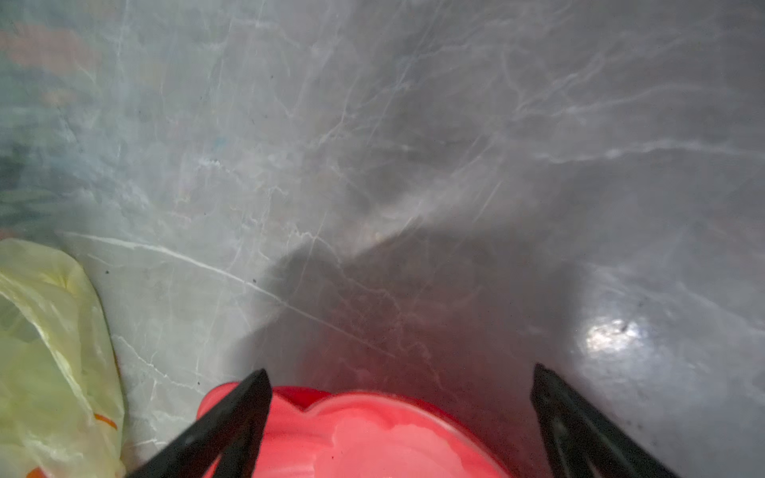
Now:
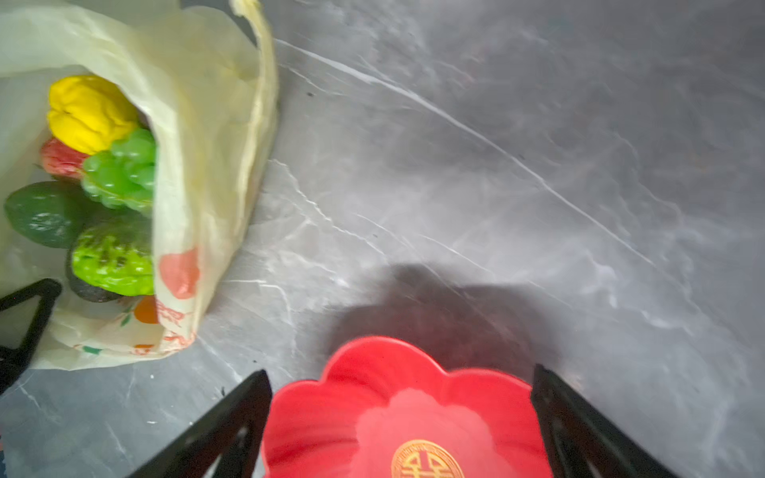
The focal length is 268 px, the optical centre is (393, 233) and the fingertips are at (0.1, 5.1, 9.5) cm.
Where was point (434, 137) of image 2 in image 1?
[192, 282]
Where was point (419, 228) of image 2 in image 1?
[220, 367]
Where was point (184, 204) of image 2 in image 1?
out of view
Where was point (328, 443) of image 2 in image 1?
out of view
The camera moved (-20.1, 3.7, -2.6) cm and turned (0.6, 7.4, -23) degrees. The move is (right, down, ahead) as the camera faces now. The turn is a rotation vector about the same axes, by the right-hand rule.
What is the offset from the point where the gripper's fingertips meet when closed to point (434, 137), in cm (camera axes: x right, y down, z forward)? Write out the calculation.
Same point in image 1: (192, 282)
Lens distortion: small
With the camera's turn undone = (192, 282) rotated by (-0.6, -7.4, 23) degrees = (128, 191)
Shift in x = 128 - 434 = -306 px
Pixels from centre = 128 - 393 = -265 px
Depth = (focal length · move right - pixels from centre · move ahead) / shift = (268 · (-20.1) - (-265) · (-2.6)) / (-306) = (-5386.8 - 689) / (-306) = -6075.8 / (-306) = 19.9 cm
Right of the camera ≈ 3.0 cm
Down from the camera ≈ -6.6 cm
From the fingertips = (right, down, depth) - fingertips = (3.0, -6.6, 19.9) - (0.1, 5.1, 9.5) = (2.9, -11.7, 10.4) cm
Is that point where the fingertips would close? no
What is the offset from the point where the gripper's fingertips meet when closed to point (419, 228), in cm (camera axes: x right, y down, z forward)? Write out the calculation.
Same point in image 1: (220, 367)
Lens distortion: small
With the camera's turn undone = (220, 367) rotated by (-0.6, -7.4, 23) degrees = (120, 291)
Shift in x = 120 - 419 = -299 px
Pixels from centre = 120 - 393 = -273 px
Depth = (focal length · move right - pixels from centre · move ahead) / shift = (268 · (-20.1) - (-273) · (-2.6)) / (-299) = (-5386.8 - 709.8) / (-299) = -6096.6 / (-299) = 20.4 cm
Right of the camera = (x - centre x) · depth / focal length = (419 - 393) · 20.4 / 268 = 2.0 cm
Down from the camera = (y - centre y) · depth / focal length = (228 - 233) · 20.4 / 268 = -0.4 cm
From the fingertips = (right, down, depth) - fingertips = (2.0, -0.4, 20.4) - (0.1, 5.1, 9.5) = (1.9, -5.5, 10.9) cm
Is that point where the fingertips would close? no
